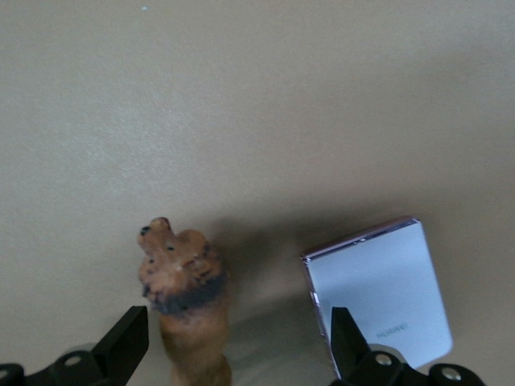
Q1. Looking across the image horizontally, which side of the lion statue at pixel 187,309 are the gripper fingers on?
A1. right

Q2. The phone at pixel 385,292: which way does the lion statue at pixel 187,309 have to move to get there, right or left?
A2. right

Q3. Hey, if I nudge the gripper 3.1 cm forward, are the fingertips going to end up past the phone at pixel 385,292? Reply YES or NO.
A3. YES

